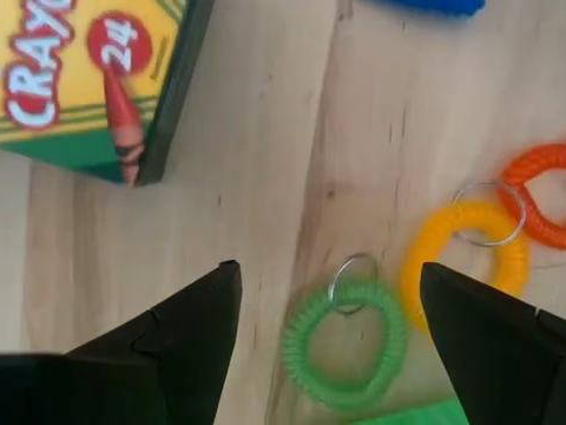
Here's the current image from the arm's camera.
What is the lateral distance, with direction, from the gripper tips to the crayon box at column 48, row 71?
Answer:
It's 7.3cm to the left.
